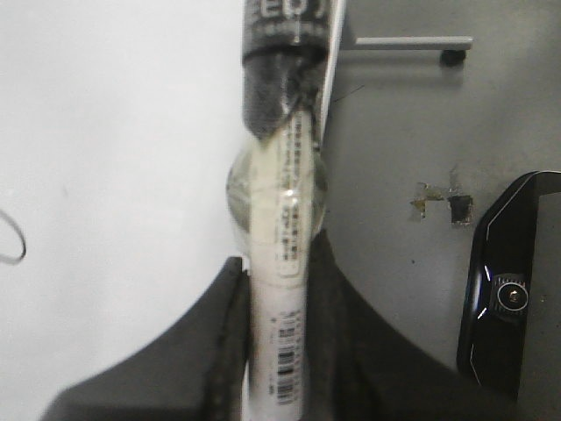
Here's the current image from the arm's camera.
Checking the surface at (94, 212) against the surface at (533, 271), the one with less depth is the surface at (94, 212).
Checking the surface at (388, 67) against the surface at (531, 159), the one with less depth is the surface at (531, 159).
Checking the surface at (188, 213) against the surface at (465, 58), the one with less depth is the surface at (188, 213).
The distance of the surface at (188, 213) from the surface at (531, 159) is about 96.1 centimetres.
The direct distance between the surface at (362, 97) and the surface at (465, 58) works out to 28.2 centimetres.
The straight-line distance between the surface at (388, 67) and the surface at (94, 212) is 107.0 centimetres.
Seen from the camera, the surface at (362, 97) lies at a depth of 121.2 centimetres.
